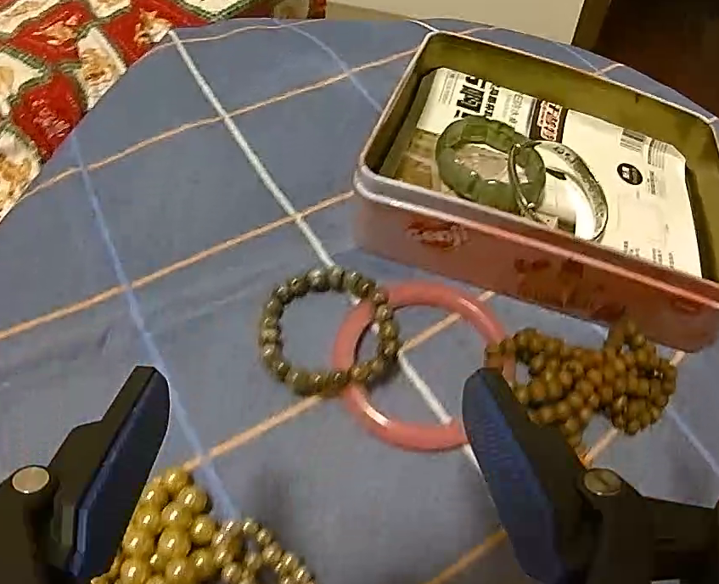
Report the depth value at point (340, 432).
20.1 cm from the camera.
I'd like the distance from the camera to point (622, 290).
21.2 cm from the camera.
how far is point (622, 290) from point (708, 483) in real life
Approximately 10.2 cm.
how far apart point (340, 432) and point (553, 87)
It comes to 24.5 cm.
Looking at this photo, what's the depth of point (73, 475)?
It's roughly 7.4 cm from the lens.
From where this photo was taken, how far away is point (190, 531)?
I'd estimate 16.5 cm.
